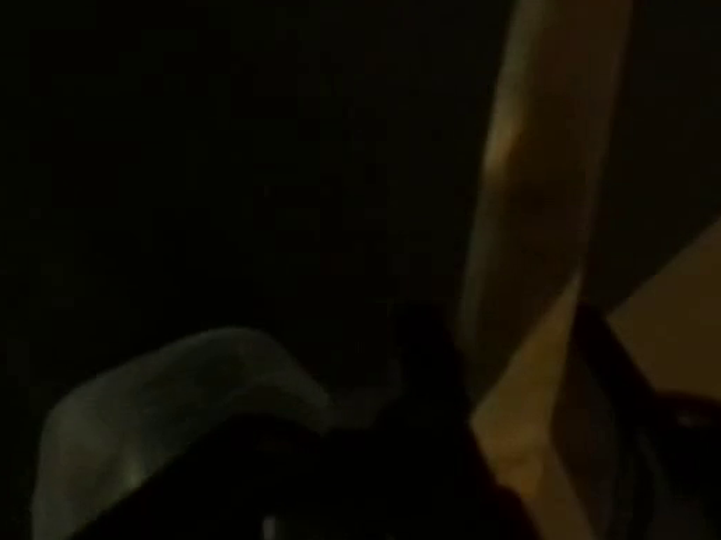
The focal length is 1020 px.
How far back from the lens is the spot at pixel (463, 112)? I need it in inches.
The spot at pixel (463, 112) sits about 14.2 inches away.
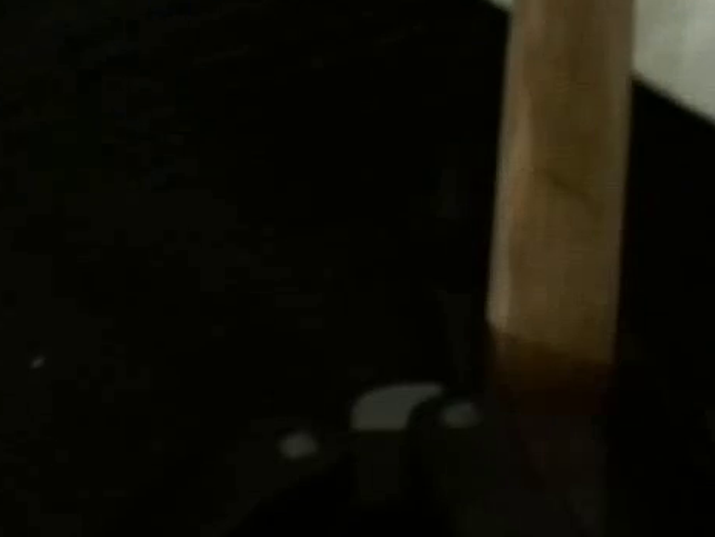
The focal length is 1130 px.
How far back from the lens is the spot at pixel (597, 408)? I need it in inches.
The spot at pixel (597, 408) sits about 5.9 inches away.
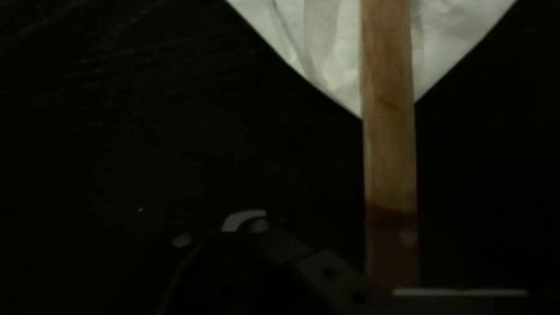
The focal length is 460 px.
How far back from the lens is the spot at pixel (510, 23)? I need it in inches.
The spot at pixel (510, 23) sits about 5.9 inches away.
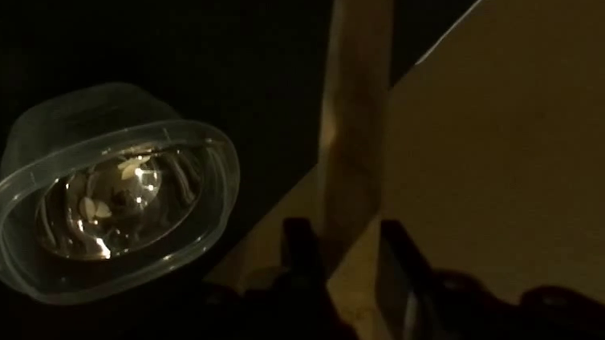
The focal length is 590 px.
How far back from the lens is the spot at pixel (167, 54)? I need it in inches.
The spot at pixel (167, 54) sits about 16.0 inches away.
